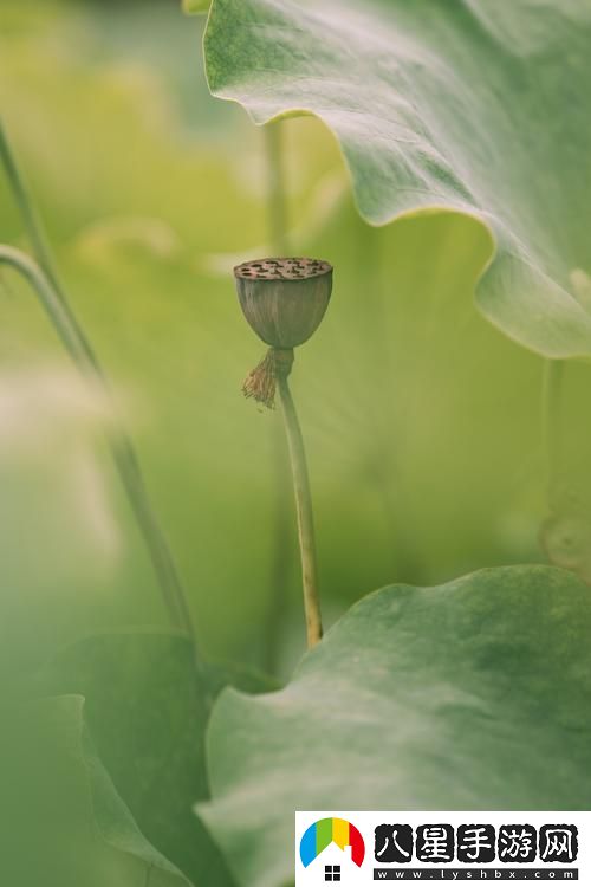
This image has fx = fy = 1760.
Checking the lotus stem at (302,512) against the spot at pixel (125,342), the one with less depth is the lotus stem at (302,512).
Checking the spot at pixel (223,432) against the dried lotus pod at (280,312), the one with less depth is the dried lotus pod at (280,312).
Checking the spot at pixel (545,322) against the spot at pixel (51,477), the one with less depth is the spot at pixel (545,322).
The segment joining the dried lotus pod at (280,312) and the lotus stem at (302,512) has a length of 0.17 m.
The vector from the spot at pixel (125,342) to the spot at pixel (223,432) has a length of 0.17 m.
